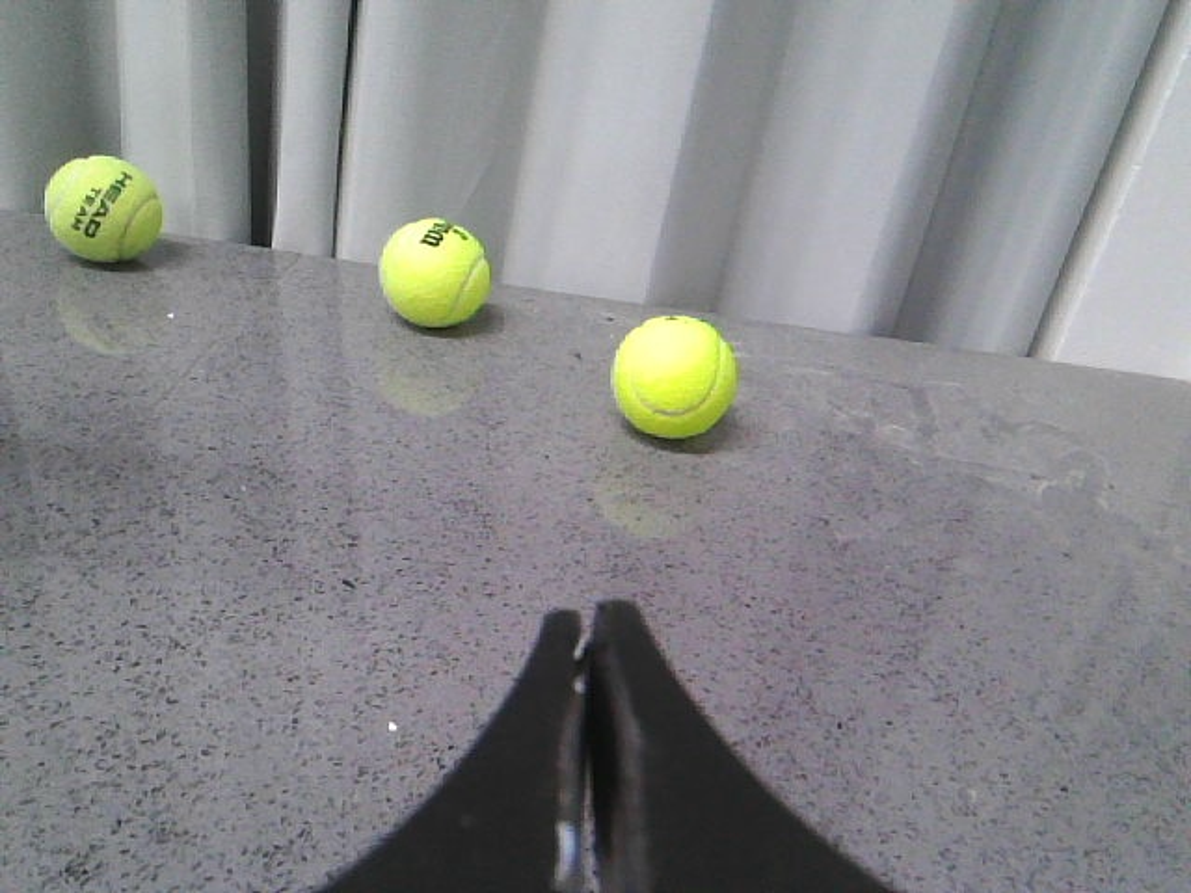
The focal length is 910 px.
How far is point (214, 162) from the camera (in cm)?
64.4
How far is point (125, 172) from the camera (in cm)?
57.8
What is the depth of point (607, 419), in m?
0.511
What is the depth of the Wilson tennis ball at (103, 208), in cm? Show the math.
True size: about 6.4 cm
Edge pixels: (103, 157), (103, 261)
Size in pixels = 261 - 157 = 104 px
Distance = focal length * true size / size in pixels = 910 * 6.4 / 104 = 56.0 cm
